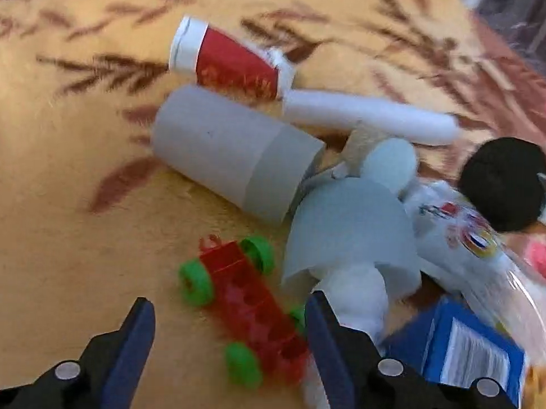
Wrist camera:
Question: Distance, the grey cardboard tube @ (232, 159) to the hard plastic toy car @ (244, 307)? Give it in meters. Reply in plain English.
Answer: That's roughly 0.065 m.

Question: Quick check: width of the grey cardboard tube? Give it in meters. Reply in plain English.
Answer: Close to 0.044 m.

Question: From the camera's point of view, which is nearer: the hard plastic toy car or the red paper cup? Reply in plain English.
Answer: That would be the hard plastic toy car.

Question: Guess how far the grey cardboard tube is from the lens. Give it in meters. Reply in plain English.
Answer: The depth is 0.156 m.

